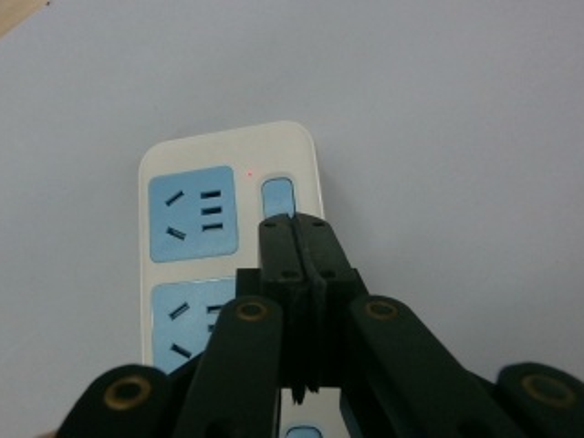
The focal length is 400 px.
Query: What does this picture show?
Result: It shows a black gripper over a white and blue power strip on a pale grey surface.
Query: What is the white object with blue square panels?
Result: It is a power strip.
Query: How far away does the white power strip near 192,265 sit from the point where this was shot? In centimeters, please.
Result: 14.1 centimeters
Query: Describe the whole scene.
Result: A white power strip with blue socket panels and blue switches lies on a plain pale grey surface. A black gripper reaches in from the bottom of the view and covers part of the strip. A small red light shows near the upper switch.
